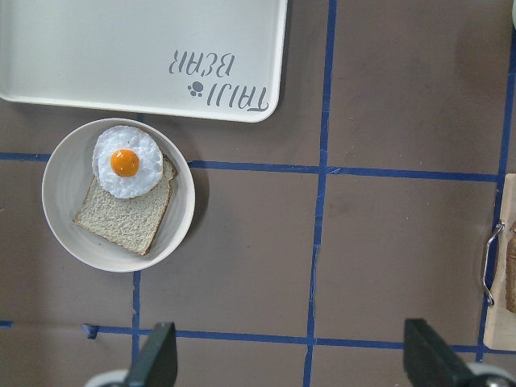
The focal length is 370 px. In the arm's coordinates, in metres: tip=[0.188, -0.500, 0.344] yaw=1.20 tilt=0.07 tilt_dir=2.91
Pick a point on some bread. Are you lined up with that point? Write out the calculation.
Bread: pixel (127, 222)
Going straight down, the gripper lands at: (273, 227)
Gap right in the picture ≈ -0.192 m
Gap up in the picture ≈ 0.013 m
Picture right, in the arm's axes = (cos(yaw), sin(yaw)) = (cos(1.20), sin(1.20)) = (0.362, 0.932)
Picture up, in the arm's axes = (-sin(yaw), cos(yaw)) = (-0.932, 0.362)
Move = gap right × picture right + gap up × picture up = -0.192 × (0.362, 0.932) + 0.013 × (-0.932, 0.362) = (-0.082, -0.174) m
New position = tip + move = (0.188, -0.500) + (-0.082, -0.174) = (0.106, -0.674) m
Distance to move = √((-0.082)² + (-0.174)²) = 0.192 m
Lined up (within 0.02 m)? 0.192 ≥ 0.02, so no
